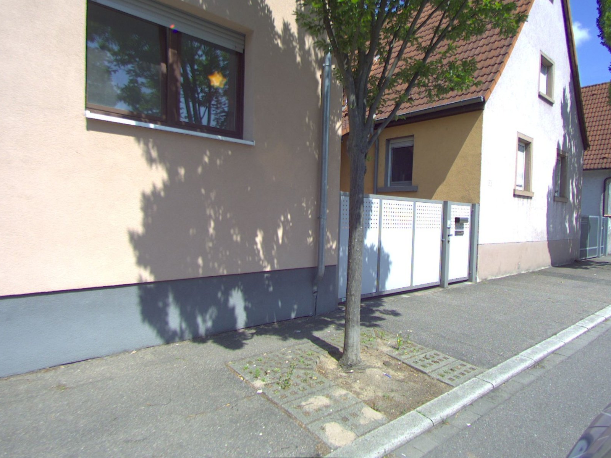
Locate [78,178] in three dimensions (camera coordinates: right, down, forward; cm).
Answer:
(-204, -44, 342)

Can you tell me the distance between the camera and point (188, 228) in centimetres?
411

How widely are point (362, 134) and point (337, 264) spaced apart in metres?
2.57

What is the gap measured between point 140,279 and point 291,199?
208 cm

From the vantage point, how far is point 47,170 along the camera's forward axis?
129 inches

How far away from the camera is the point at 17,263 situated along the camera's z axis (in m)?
3.16

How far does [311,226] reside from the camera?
5.25 m

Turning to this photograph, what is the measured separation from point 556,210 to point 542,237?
1.45 meters

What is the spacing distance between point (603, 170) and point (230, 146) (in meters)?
20.5

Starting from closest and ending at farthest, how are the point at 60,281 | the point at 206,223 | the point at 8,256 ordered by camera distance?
1. the point at 8,256
2. the point at 60,281
3. the point at 206,223

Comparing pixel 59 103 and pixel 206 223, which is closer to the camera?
pixel 59 103

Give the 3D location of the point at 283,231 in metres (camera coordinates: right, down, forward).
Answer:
(-0.28, 0.03, 4.95)

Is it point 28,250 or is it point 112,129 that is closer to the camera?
point 28,250

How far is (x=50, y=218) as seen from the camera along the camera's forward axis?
331 centimetres

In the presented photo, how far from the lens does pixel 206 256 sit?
426 centimetres

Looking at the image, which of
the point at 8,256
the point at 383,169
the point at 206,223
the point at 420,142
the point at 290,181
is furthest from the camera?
the point at 383,169

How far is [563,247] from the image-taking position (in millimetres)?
12541

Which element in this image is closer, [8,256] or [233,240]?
[8,256]

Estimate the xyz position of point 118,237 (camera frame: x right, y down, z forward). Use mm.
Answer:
(-1800, 80, 3671)

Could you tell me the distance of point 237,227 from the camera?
178 inches

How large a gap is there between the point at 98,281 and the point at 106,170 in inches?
39.1

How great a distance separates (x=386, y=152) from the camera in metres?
10.7

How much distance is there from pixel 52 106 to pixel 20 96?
0.22 m
